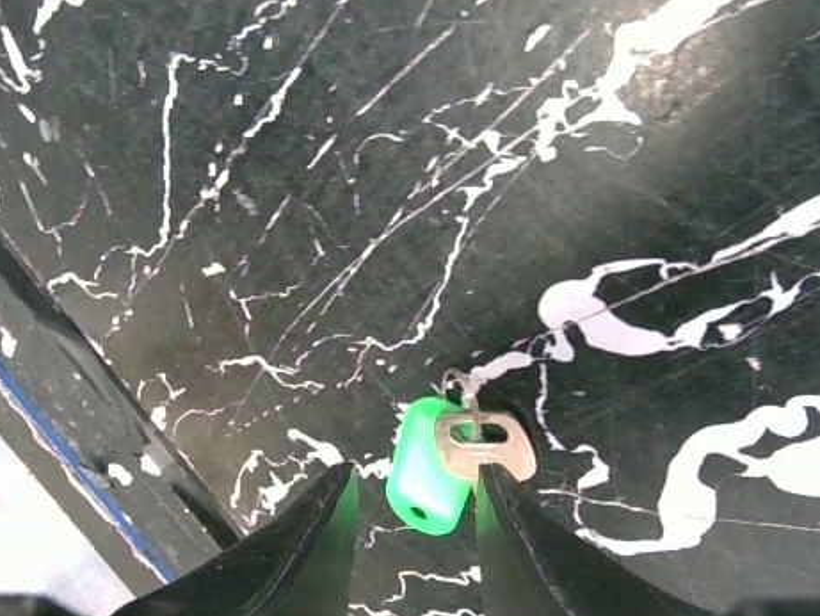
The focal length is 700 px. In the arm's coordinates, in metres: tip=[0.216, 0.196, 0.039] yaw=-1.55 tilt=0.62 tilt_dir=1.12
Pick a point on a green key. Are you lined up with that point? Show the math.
Green key: at (427, 495)
Going straight down, the gripper lands at: (467, 425)
Error right in the image ≈ -0.012 m
Error up in the image ≈ -0.028 m
Image right, in the arm's axes = (cos(yaw), sin(yaw)) = (cos(-1.55), sin(-1.55)) = (0.021, -1.000)
Image up, in the arm's axes = (-sin(yaw), cos(yaw)) = (1.000, 0.021)
Move = error right * image right + error up * image up = -0.012 * (0.021, -1.000) + (-0.028) * (1.000, 0.021) = (-0.028, 0.011) m
New position = tip + move = (0.216, 0.196) + (-0.028, 0.011) = (0.188, 0.207) m
Distance to move = sqrt((-0.028)^2 + 0.011^2) = 0.030 m
Lined up (within 0.02 m)? 0.030 >= 0.02, so no
